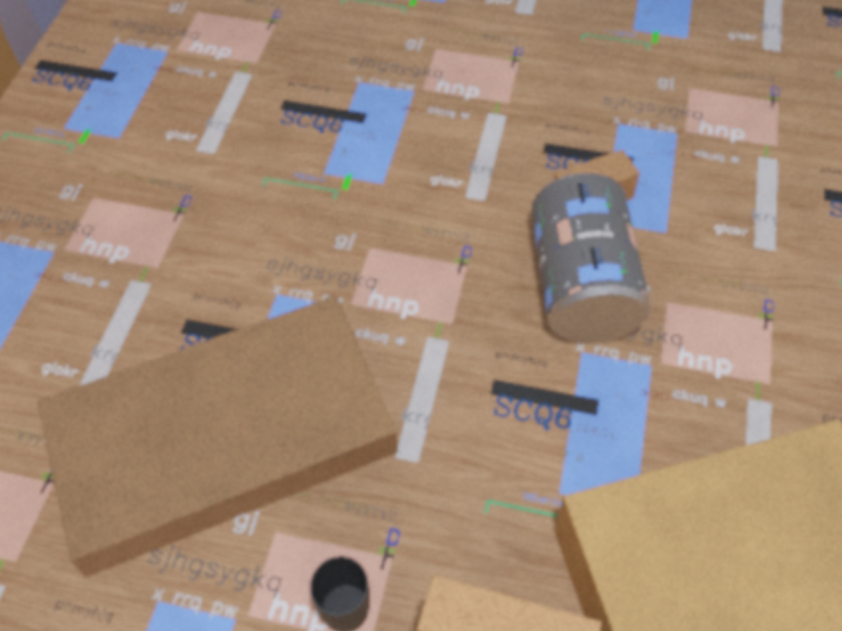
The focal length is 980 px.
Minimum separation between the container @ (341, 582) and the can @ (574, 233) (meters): 0.218
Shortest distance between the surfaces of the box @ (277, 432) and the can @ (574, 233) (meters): 0.132
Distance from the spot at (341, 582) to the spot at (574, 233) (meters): 0.285
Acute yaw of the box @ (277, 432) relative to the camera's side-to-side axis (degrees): 23
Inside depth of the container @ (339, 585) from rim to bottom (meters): 0.046
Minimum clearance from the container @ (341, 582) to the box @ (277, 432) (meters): 0.067
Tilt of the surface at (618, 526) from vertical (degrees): 90
